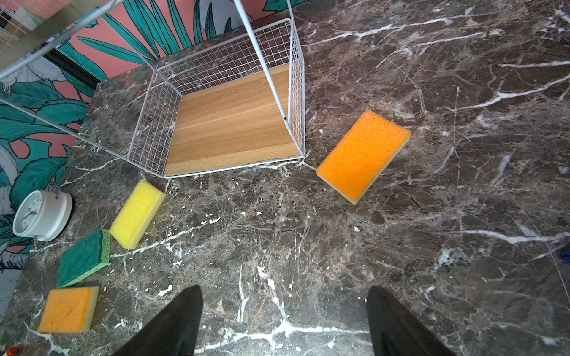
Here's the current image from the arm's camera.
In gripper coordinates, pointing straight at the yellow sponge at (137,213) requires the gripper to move down.
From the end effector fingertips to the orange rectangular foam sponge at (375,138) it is 250 millimeters.
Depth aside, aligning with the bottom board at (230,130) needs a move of 96 millimeters to the left and 0 millimeters up.
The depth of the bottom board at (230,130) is 388 millimeters.
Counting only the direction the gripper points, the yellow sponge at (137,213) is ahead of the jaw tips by 268 millimeters.
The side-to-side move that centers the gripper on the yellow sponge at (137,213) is 280 millimeters to the left.
